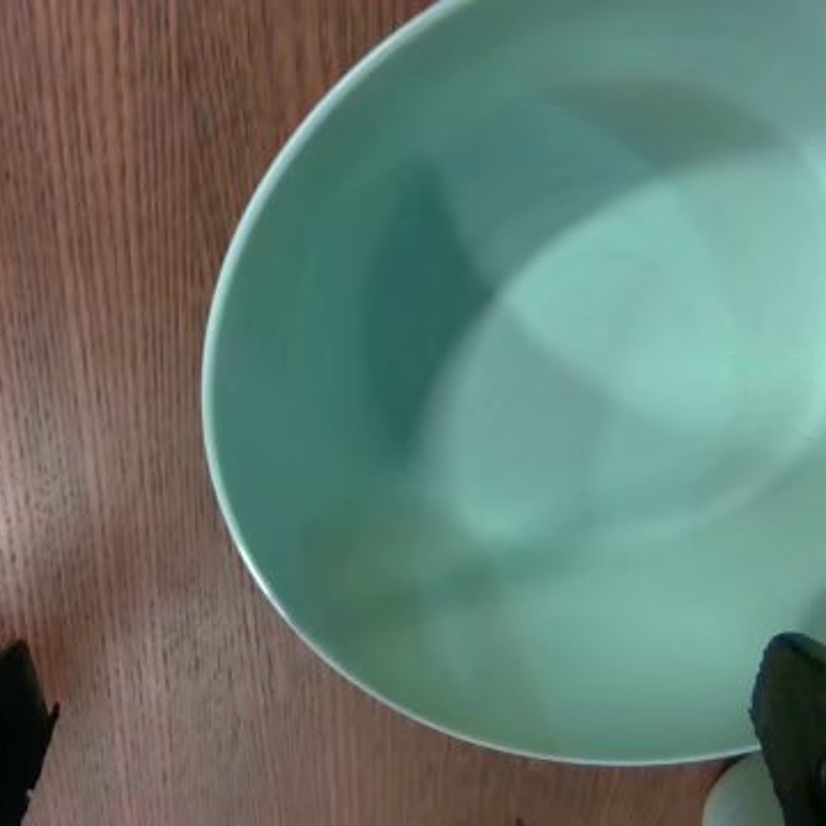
Ignoring sideways offset, the large bowl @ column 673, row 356 is ahead of the fingertips along the tool axis by 2.5 inches.
Compared with the jaws, the large bowl is off to the right.
Seen from the hand camera, aiming at the large bowl calls for a shift up.
